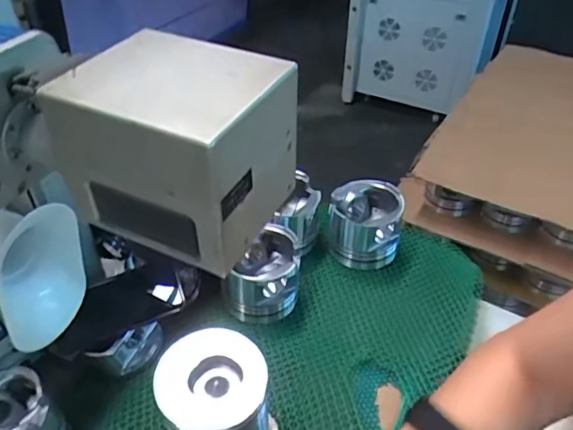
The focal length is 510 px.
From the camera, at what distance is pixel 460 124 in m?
1.322

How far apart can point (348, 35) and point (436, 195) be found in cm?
183.8

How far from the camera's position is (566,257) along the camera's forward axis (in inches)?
40.16

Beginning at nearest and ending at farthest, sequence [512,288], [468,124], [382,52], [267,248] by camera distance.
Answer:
[267,248]
[512,288]
[468,124]
[382,52]

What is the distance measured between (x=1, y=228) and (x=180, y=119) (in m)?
0.396

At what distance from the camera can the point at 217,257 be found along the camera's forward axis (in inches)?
11.74

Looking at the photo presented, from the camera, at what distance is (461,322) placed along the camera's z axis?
0.732 metres

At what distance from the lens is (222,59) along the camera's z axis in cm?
29.9

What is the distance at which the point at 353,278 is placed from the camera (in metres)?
0.782

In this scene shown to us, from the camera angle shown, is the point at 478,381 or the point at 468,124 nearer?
the point at 478,381

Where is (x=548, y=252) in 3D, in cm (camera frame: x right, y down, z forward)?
(53.1, 7.6, 103.0)

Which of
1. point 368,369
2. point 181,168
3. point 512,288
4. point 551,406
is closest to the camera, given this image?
point 181,168

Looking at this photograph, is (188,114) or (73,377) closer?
(188,114)

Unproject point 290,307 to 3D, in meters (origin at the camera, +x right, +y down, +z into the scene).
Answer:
(0.006, 0.137, 0.748)

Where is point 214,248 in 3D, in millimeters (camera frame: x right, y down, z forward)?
(-42, 19, 293)

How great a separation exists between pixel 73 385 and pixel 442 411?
19.20 inches

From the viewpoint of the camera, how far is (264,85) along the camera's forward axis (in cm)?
28.4

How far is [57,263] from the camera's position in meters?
0.609

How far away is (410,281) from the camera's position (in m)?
0.779

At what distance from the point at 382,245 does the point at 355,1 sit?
6.871ft

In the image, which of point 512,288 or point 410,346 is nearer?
point 410,346

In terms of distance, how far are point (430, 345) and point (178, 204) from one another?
530mm

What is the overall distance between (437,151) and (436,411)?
1055 mm
